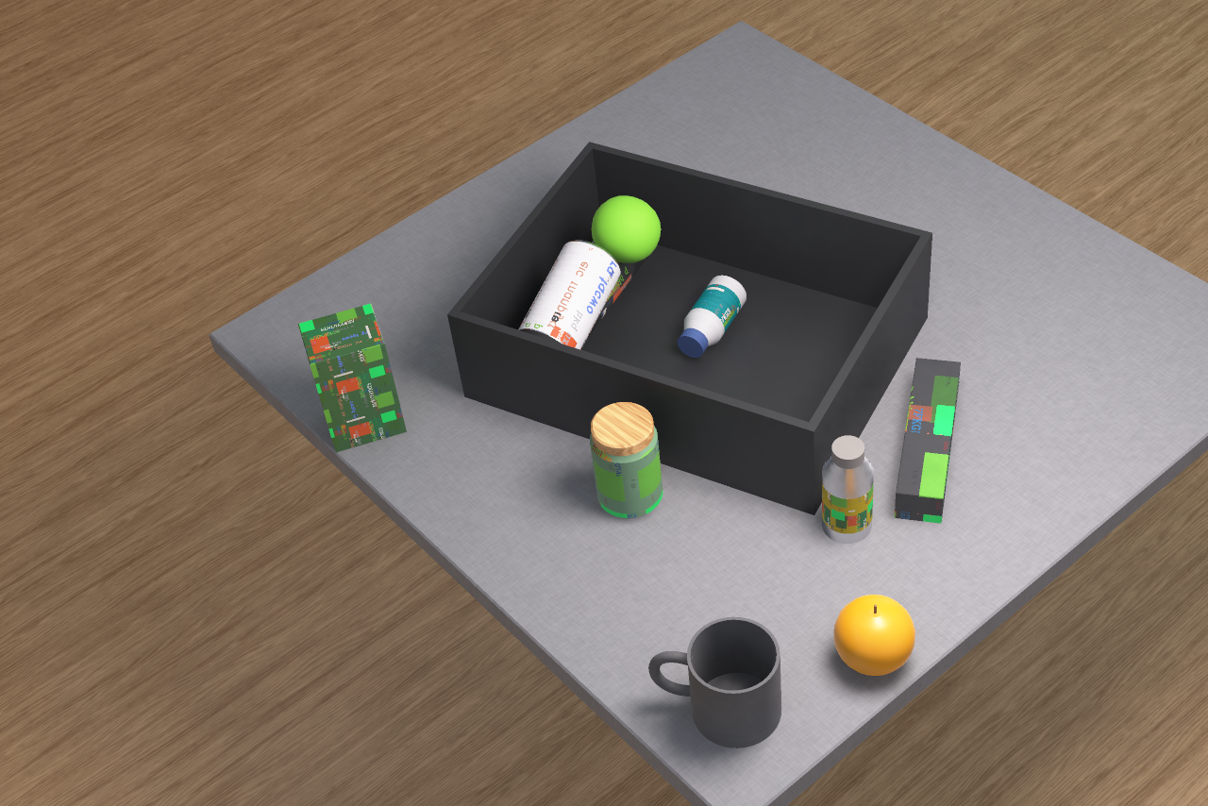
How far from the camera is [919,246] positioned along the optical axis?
1.78 metres

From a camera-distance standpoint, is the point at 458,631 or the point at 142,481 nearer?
the point at 458,631

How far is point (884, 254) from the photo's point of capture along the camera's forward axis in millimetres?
1838

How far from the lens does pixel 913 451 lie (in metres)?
1.71

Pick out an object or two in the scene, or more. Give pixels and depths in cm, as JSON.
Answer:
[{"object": "can", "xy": [573, 294], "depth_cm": 178.9}, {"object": "bottle", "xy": [847, 492], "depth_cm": 162.8}]

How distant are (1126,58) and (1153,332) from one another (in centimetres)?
147.9

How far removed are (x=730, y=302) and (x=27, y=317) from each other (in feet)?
5.03

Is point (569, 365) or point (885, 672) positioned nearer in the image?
point (885, 672)

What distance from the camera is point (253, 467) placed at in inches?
104.82

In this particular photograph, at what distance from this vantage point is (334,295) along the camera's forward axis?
199.2cm

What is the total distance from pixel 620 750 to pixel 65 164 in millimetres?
1649

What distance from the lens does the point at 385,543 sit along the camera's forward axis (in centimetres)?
253.7

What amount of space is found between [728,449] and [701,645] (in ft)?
0.78

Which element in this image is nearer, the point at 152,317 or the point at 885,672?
the point at 885,672

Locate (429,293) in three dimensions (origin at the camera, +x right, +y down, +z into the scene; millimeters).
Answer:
(-195, -123, 1981)

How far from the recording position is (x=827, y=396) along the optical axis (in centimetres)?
165.3

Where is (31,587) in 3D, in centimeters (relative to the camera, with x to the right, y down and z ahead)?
(-82.3, 26.5, 253.8)

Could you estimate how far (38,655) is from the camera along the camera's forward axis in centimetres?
245.2
